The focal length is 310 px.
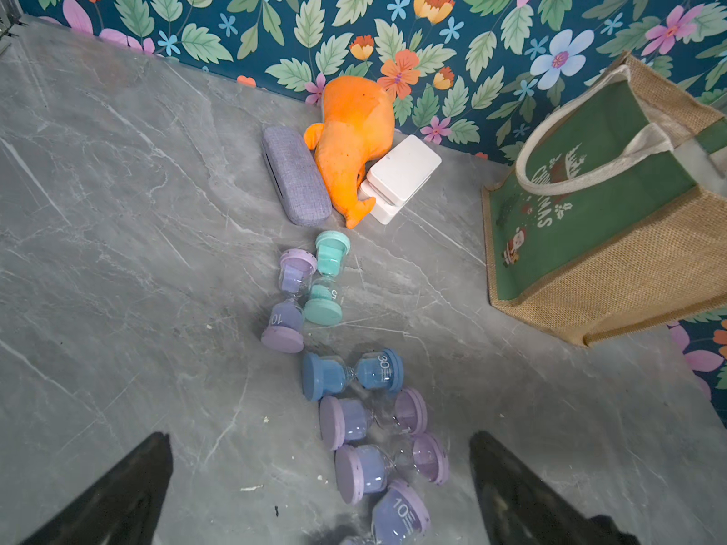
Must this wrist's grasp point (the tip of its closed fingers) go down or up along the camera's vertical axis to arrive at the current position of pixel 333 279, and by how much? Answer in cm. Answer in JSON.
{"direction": "up", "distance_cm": 4.2}

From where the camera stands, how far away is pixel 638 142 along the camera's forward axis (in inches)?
13.12

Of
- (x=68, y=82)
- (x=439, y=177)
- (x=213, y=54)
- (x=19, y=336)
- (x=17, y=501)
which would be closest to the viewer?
(x=17, y=501)

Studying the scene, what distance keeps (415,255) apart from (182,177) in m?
0.331

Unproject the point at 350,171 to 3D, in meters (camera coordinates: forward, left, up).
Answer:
(0.418, 0.021, 0.129)

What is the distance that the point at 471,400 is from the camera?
15.43 inches

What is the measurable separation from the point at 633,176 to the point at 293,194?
1.173ft

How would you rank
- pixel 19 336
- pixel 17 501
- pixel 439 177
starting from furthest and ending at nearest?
pixel 439 177 → pixel 19 336 → pixel 17 501

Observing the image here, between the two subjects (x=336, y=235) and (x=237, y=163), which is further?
(x=237, y=163)

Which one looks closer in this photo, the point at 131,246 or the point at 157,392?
the point at 157,392

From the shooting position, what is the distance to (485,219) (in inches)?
22.20

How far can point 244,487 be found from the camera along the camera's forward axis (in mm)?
252

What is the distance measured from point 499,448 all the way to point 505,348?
403 millimetres

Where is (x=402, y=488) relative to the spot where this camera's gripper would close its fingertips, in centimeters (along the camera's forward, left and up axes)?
(18.2, -4.5, -12.8)

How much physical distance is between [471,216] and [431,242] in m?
0.120

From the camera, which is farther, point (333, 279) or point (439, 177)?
point (439, 177)

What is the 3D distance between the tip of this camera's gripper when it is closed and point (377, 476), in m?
0.217

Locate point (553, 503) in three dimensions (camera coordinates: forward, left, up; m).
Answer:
(0.072, -0.041, -0.047)

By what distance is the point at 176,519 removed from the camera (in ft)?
0.732

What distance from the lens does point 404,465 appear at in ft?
1.048

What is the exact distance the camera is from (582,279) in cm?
40.6

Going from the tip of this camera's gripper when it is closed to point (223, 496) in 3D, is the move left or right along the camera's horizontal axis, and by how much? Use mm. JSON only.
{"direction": "left", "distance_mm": 106}

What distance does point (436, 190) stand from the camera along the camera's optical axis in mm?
559

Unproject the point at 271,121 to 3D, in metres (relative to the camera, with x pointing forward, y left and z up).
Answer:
(0.468, 0.148, 0.223)

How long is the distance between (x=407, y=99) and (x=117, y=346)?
0.569 m

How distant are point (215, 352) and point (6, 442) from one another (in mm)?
158

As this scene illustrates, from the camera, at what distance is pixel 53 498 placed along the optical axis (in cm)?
19.6
